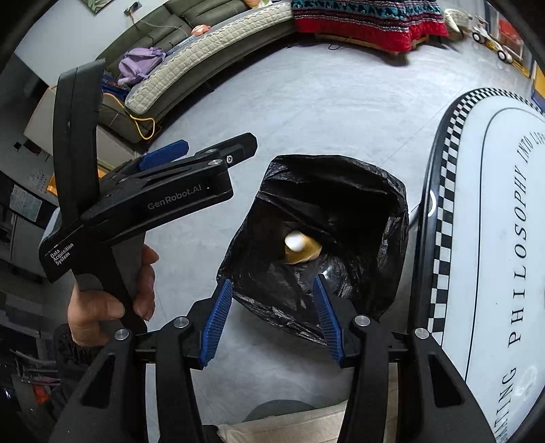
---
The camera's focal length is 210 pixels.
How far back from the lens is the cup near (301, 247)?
52.1 centimeters

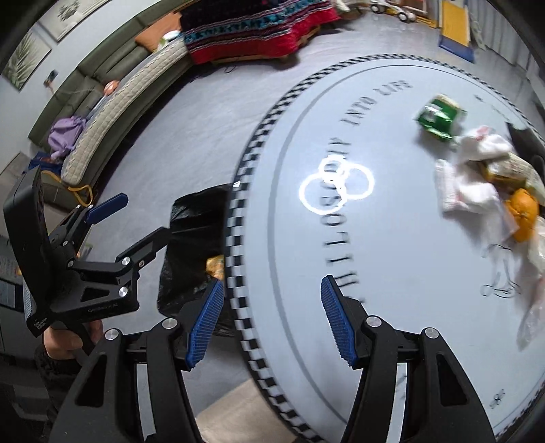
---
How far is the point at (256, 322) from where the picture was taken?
20.5 centimeters

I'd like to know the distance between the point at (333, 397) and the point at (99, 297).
22.7 centimeters

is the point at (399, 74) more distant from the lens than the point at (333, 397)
Yes

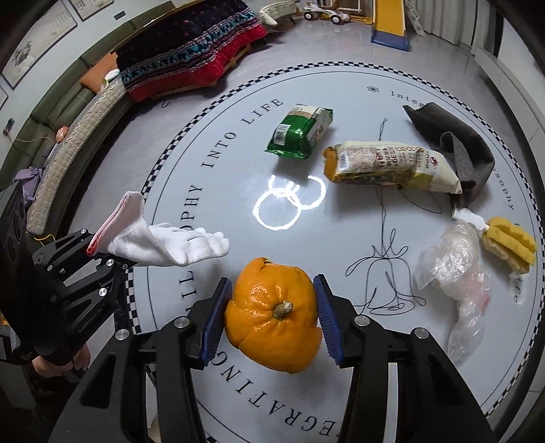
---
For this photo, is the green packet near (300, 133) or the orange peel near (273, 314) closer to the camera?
The orange peel

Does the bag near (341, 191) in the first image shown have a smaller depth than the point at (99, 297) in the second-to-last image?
No

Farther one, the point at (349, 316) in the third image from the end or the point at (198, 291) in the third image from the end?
The point at (198, 291) in the third image from the end

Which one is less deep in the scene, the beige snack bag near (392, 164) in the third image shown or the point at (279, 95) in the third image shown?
The beige snack bag near (392, 164) in the third image shown

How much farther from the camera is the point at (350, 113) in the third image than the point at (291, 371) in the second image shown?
11.0 centimeters

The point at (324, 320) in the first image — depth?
8.8 centimeters

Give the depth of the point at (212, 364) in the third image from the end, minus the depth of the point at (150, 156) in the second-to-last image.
-56.2 centimeters

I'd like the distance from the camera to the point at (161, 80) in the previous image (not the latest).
112.2 centimeters

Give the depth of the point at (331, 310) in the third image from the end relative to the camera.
8.5 centimeters

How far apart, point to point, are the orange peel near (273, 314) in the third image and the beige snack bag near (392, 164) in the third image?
19.2 centimeters

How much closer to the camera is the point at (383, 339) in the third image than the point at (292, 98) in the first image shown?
83.6 centimeters

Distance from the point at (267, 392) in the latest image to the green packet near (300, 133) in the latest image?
30.4 centimeters

